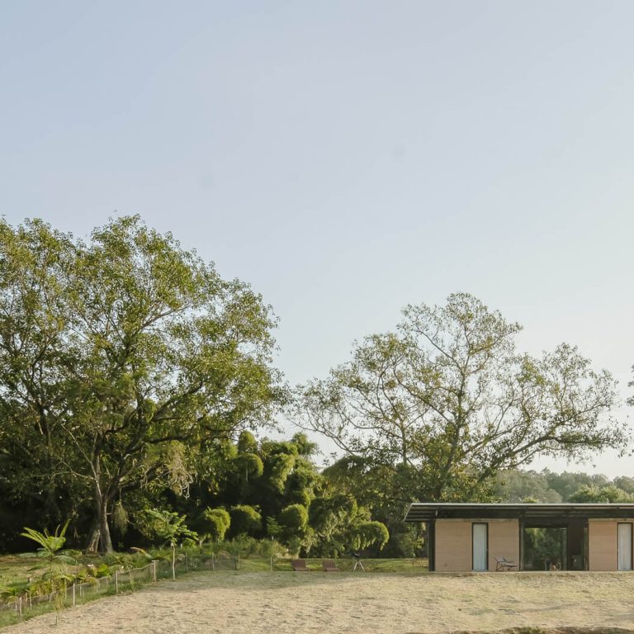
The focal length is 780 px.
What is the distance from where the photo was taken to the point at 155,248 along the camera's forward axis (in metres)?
30.1

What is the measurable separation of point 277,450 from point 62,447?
9700 millimetres

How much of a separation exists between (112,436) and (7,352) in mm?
5684

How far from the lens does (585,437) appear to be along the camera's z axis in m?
31.7

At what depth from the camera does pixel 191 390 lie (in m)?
29.7

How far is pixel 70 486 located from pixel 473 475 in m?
16.3

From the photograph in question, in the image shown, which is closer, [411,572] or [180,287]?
[411,572]

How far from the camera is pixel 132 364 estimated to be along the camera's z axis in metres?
29.3

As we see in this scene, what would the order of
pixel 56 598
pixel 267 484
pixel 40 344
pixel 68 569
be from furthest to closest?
1. pixel 267 484
2. pixel 40 344
3. pixel 68 569
4. pixel 56 598

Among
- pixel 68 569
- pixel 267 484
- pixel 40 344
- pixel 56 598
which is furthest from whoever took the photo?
pixel 267 484

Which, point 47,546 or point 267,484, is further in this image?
point 267,484

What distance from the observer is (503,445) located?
104ft

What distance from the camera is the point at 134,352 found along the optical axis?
2916 cm

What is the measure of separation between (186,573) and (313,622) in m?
8.64

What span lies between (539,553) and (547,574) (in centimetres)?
1577

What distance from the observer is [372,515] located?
3922 cm

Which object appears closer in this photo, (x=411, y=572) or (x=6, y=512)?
(x=411, y=572)

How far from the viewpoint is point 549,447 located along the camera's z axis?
105ft

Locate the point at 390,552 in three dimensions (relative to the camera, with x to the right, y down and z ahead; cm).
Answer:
(370, 1180, 3909)

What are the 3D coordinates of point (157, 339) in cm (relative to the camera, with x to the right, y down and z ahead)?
(-596, 85, 2912)

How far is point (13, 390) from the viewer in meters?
29.4

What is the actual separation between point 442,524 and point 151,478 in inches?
500

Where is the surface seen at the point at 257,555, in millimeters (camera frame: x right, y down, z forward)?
(-2159, 8743, 28562)
